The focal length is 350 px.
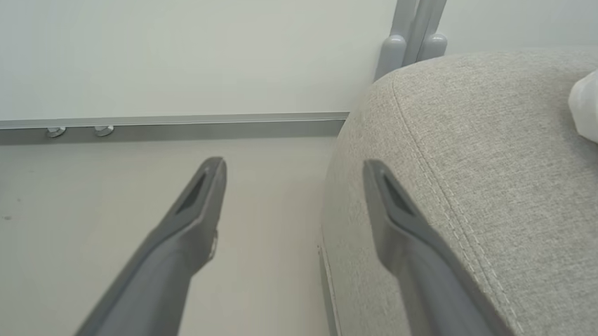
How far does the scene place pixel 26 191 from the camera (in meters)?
0.592

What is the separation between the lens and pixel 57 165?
63.5cm

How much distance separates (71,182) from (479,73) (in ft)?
2.180

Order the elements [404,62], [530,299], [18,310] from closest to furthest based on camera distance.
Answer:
1. [530,299]
2. [18,310]
3. [404,62]

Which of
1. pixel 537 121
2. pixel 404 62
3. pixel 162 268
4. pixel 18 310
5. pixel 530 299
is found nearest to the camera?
pixel 162 268

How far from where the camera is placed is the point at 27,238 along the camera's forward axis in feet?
1.744

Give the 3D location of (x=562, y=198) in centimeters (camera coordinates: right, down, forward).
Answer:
(14.1, 1.6, 18.9)

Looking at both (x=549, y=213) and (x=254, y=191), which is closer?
(x=549, y=213)

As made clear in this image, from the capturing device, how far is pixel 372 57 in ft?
1.906

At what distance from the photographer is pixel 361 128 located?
311mm

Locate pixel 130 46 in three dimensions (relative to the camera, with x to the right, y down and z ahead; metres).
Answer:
(-0.271, -0.195, 0.522)

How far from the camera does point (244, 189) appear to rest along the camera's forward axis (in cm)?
61.9

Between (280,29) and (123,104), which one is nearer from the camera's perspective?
(280,29)

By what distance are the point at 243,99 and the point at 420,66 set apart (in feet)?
1.227

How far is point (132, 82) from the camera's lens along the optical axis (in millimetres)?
571

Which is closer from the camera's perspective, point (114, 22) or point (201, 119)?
point (114, 22)

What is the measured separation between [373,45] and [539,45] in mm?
295

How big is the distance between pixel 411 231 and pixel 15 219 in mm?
693

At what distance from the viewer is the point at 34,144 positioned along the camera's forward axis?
668mm

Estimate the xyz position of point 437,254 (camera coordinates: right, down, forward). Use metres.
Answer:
(0.029, 0.018, 0.076)

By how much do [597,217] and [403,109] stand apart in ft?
0.453

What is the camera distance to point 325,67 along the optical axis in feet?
1.930

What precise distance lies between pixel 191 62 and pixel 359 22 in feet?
0.920
